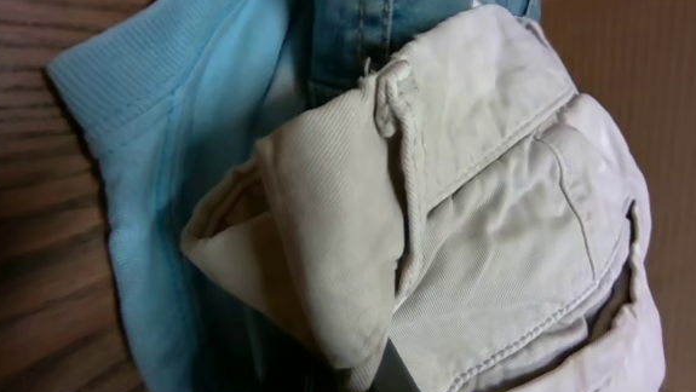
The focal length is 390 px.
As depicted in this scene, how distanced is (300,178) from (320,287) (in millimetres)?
21

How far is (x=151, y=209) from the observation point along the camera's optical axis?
97 millimetres

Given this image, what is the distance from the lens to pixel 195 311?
106 mm

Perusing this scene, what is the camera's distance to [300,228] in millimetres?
77

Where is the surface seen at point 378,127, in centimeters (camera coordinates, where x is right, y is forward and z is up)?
(0.7, 9.0, 1.6)

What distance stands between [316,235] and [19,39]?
0.074 m

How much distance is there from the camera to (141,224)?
9.4 cm

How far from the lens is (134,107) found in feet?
0.294

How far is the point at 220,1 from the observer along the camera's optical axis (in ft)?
0.346

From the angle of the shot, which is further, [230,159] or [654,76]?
[654,76]

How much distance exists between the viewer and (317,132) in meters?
0.078

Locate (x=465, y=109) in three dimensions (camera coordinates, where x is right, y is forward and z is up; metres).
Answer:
(0.033, 0.111, 0.024)

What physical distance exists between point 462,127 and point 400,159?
28 mm

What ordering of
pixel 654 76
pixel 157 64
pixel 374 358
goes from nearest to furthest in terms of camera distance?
pixel 374 358 → pixel 157 64 → pixel 654 76

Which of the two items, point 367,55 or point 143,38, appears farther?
point 367,55

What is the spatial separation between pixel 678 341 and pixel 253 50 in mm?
459

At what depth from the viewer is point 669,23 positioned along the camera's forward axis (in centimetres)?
31.1
